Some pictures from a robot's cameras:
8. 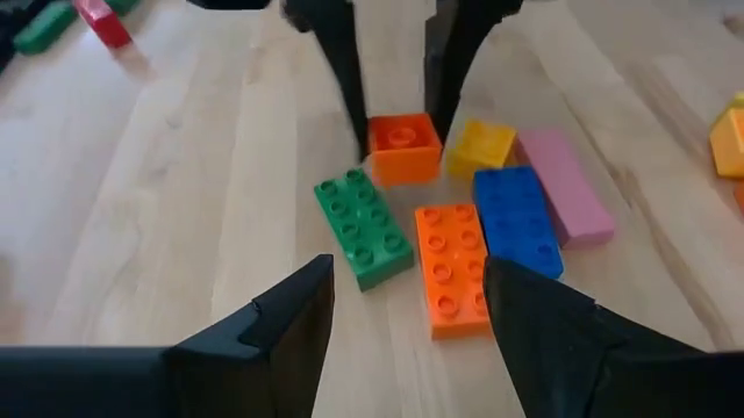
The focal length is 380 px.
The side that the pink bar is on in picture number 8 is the right.
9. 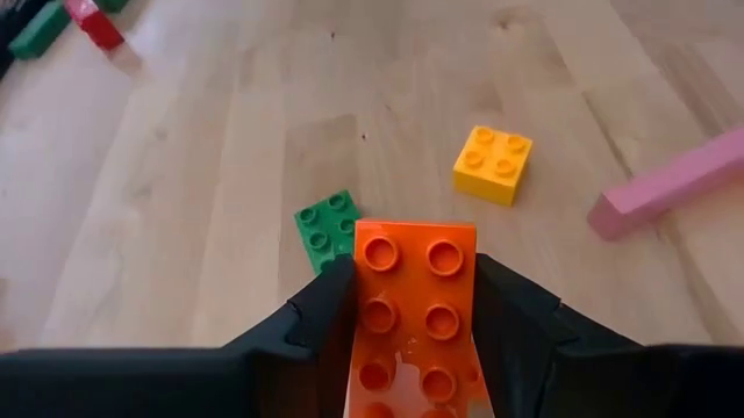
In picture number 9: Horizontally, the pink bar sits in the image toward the right.
